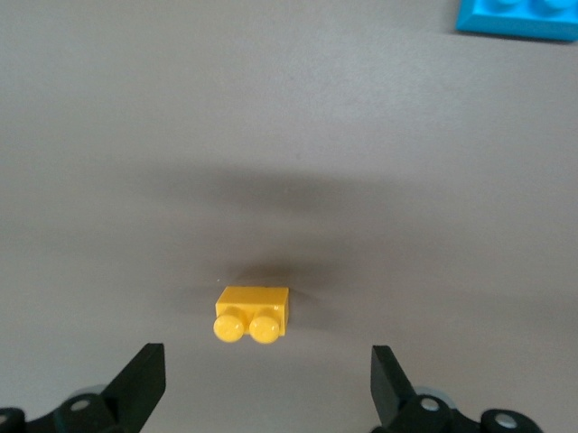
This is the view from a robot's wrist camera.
[request] Before I do anything, I need to know how wide the yellow block at pixel <256, 311> is.
[reply] Best guess: 0.063 meters.
[request] So how far away from us is the yellow block at pixel <256, 311> in this picture?
[reply] About 0.309 meters.
[request] How far is the blue brick at pixel <528, 18> from where the picture was taken?
[reply] Approximately 0.236 meters.
[request] The yellow block at pixel <256, 311> is how far from the blue brick at pixel <528, 18>?
[reply] 0.300 meters
